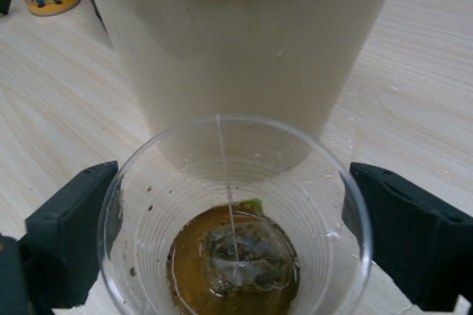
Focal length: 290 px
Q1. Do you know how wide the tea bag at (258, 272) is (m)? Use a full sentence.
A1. Width-wise, the tea bag at (258, 272) comes in at 0.030 meters.

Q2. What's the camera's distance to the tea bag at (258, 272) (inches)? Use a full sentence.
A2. The camera is separated from the tea bag at (258, 272) by 4.6 inches.

